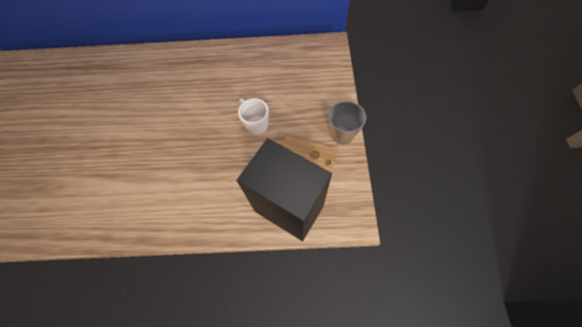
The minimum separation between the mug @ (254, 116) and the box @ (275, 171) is 5 inches.
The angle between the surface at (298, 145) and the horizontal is 0°.
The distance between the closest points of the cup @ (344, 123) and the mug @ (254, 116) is 6 inches.
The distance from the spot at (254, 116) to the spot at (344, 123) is 10 inches.
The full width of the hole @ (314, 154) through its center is 1 inch.
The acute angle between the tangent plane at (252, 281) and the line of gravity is 90°.
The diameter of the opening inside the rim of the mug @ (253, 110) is 3 inches.
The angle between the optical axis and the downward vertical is 24°.
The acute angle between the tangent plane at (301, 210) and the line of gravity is 89°.
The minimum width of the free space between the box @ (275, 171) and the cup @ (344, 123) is 6 inches.
